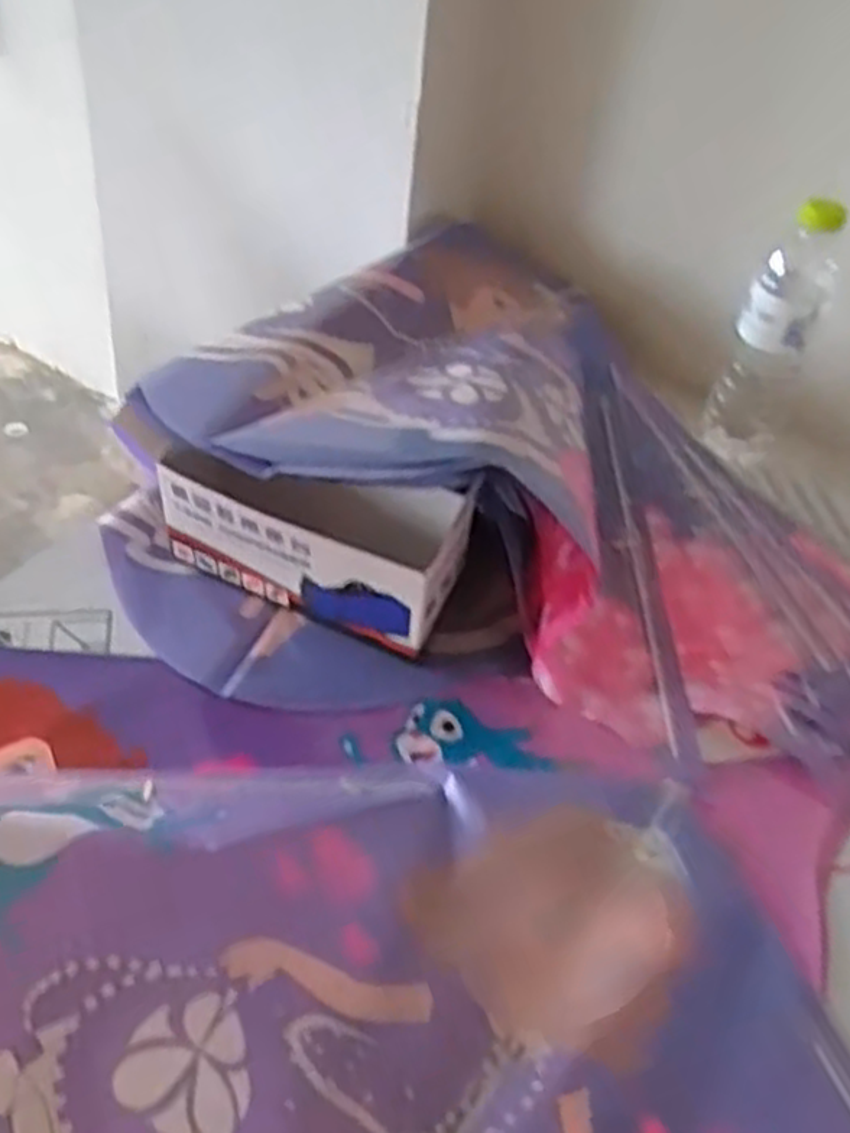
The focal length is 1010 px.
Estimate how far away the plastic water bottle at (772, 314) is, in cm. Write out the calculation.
Edges: (830, 197), (723, 459)
Physical size ≈ 23.1 cm
Size in the image = √((830 - 723)² + (459 - 197)²) = 283 px
Depth = focal length · physical size / size in the image = 1010 · 23.1 / 283 = 82.4 cm
